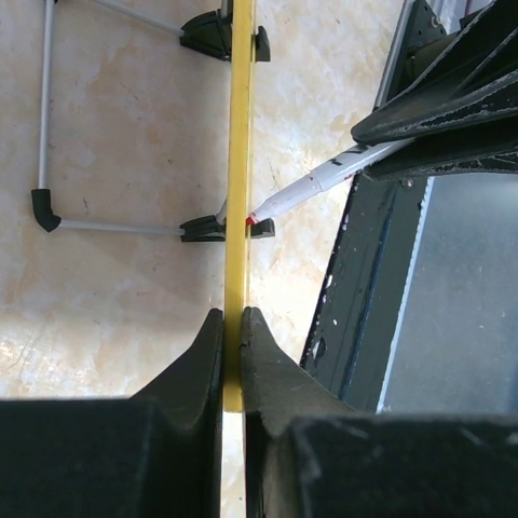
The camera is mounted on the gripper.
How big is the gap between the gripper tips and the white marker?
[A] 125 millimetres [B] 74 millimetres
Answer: B
